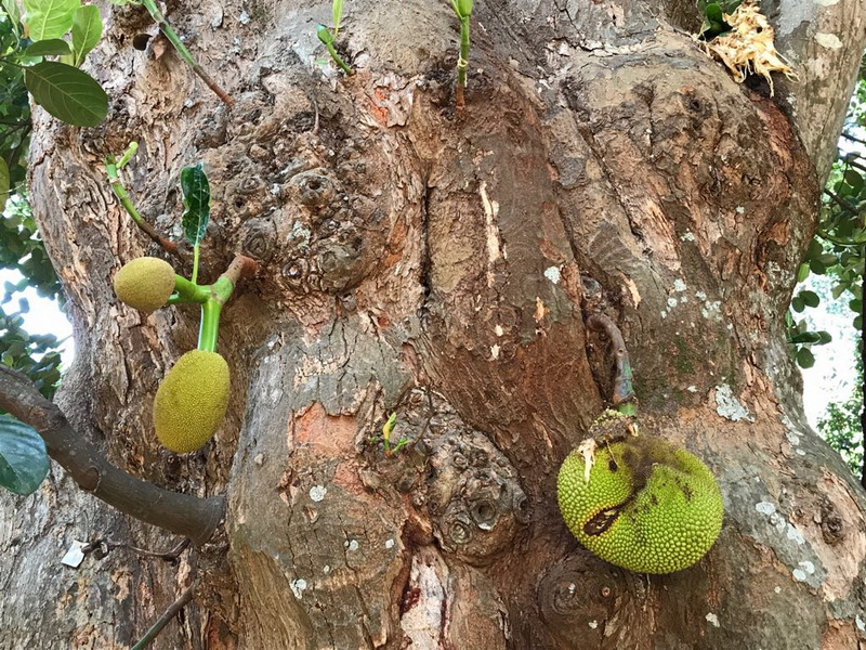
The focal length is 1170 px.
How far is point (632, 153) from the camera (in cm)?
155.7
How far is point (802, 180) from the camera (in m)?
1.621
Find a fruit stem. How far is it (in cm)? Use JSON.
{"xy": [621, 364], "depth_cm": 136.3}
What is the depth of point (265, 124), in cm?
145.3
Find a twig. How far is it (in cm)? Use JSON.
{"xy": [131, 208], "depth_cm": 122.6}
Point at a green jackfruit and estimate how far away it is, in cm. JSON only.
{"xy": [641, 505], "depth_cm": 124.4}
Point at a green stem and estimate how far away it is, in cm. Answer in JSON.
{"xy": [220, 299], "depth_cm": 130.7}
